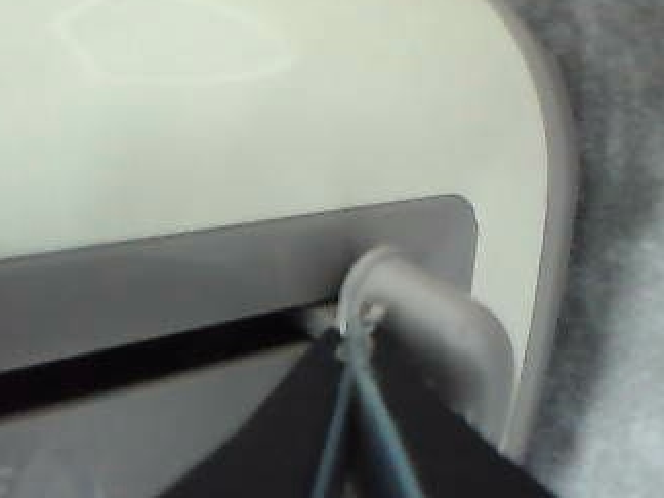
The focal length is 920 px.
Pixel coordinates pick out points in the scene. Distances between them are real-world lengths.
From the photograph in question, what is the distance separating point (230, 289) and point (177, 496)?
0.04 metres

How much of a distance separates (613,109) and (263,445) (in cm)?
10.6

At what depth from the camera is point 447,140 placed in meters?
0.15

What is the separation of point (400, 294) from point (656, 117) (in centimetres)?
6.5

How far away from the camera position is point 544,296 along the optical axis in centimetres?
17.1

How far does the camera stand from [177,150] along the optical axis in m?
0.12

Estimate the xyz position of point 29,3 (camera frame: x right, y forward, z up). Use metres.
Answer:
(-0.038, 0.117, 0.031)

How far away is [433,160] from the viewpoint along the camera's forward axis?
0.14 metres

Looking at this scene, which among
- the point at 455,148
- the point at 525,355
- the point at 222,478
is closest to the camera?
the point at 222,478

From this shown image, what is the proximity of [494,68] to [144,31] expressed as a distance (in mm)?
64

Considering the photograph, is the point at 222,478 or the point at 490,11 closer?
the point at 222,478

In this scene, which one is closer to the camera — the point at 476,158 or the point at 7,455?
the point at 7,455

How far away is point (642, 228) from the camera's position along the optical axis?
0.17m

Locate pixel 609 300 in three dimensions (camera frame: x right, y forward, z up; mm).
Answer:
(54, 180, -10)

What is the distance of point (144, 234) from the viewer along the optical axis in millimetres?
113

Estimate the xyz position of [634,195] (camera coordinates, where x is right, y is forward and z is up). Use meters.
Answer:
(0.057, 0.171, 0.010)

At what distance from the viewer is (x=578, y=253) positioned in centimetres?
18.3

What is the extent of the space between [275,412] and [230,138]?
0.04m

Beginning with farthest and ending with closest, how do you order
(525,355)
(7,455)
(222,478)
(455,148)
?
1. (525,355)
2. (455,148)
3. (7,455)
4. (222,478)

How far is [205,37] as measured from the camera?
0.417 ft

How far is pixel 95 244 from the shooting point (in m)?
0.11

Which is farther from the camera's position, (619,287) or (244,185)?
(619,287)
